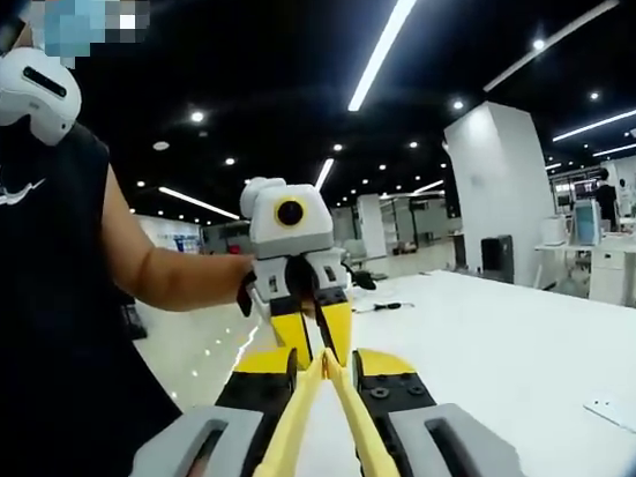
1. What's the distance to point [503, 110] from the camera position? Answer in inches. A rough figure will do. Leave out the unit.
81
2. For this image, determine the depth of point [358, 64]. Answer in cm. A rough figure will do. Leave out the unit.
196
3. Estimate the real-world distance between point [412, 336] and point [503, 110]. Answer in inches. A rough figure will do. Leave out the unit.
121
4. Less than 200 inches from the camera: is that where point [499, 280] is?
Yes.
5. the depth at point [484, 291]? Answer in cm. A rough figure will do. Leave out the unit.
106
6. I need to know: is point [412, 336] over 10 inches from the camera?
Yes.
